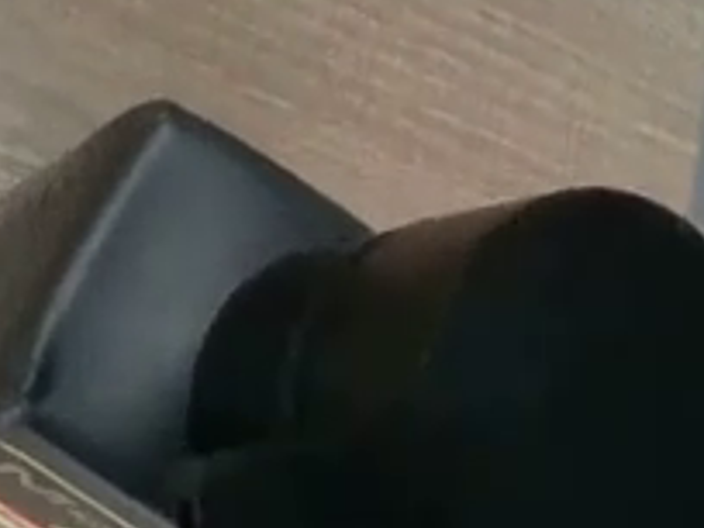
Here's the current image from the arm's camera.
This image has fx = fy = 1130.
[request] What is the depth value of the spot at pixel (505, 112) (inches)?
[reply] 10.1 inches
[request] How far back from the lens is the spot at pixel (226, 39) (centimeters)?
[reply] 21.7 centimeters
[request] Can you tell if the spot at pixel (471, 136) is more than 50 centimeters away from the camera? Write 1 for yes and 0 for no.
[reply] 0
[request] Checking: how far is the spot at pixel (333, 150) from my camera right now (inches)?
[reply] 9.0 inches
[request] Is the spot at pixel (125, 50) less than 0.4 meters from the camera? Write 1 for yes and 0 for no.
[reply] 1
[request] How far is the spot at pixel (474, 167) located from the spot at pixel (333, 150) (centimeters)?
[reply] 3.6 centimeters
